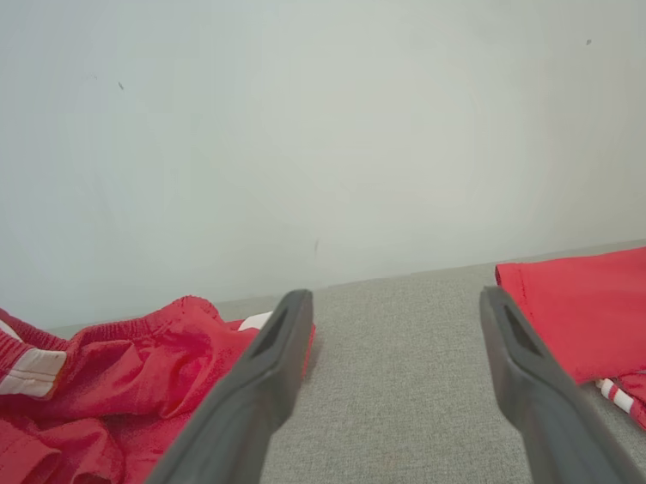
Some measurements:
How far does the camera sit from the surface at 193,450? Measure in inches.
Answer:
It's about 2.7 in away.
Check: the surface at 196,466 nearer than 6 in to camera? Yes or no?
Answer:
Yes
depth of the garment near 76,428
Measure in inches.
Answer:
Its depth is about 10.0 in.
